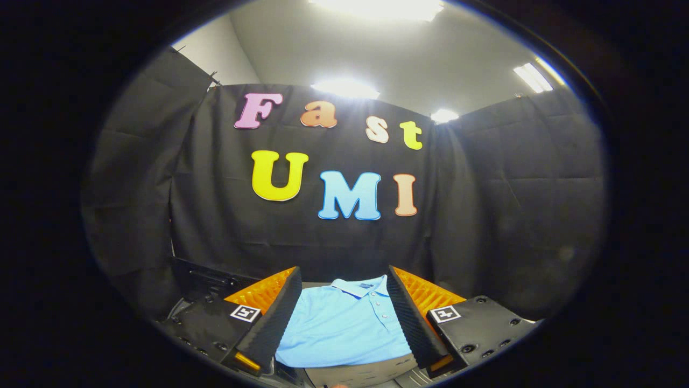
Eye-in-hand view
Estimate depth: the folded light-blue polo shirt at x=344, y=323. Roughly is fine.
24 centimetres.
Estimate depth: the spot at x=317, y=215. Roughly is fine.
95 centimetres.
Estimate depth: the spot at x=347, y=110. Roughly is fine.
104 centimetres.
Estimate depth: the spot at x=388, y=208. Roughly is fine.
103 centimetres.
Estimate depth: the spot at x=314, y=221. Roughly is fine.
94 centimetres.
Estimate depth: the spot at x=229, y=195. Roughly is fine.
79 centimetres.
